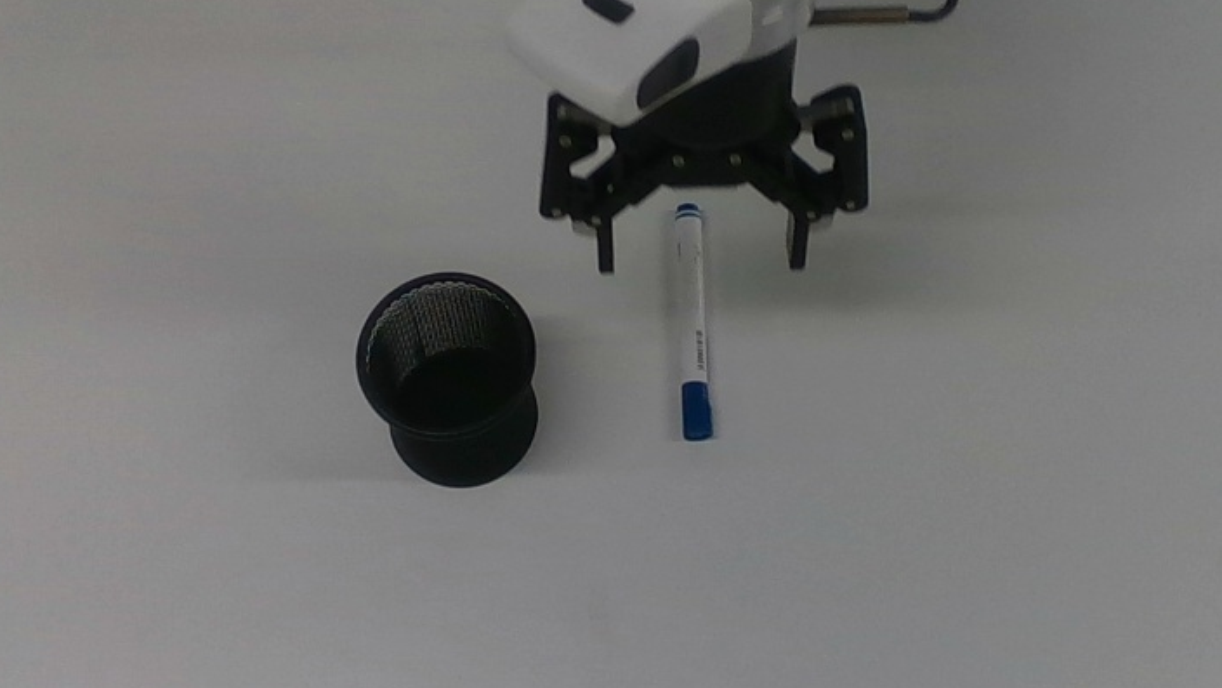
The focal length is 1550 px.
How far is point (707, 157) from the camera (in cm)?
68.9
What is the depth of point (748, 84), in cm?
62.2
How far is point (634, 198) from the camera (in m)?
0.702
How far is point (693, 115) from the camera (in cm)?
63.3
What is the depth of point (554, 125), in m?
0.680
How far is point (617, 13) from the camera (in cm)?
57.6
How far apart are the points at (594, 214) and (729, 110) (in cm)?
11.2
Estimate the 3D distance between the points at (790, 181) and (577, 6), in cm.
16.4
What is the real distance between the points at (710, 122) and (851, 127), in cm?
7.5
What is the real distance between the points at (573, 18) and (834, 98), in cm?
15.8
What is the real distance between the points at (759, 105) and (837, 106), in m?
0.064
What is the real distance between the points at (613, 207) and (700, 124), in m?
0.092
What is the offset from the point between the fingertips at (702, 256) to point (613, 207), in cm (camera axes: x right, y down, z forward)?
-4.2, -2.3, -4.8
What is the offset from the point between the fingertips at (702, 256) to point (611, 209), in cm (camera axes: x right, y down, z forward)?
-4.3, -2.2, -4.8
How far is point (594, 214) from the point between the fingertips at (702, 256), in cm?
7.1
